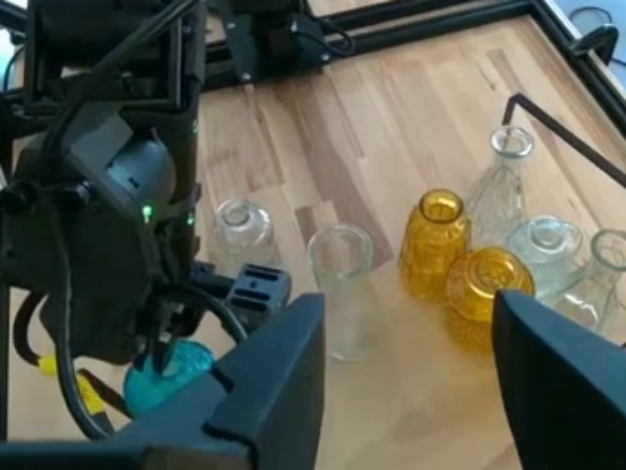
> To avoid the amber vase near (435,245), does the gripper go right or left? Answer in JSON.
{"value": "left"}
> Is it left or right that the yellow vase near (486,270) needs to move in order to be horizontally centred in the image? Answer in JSON.
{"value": "left"}
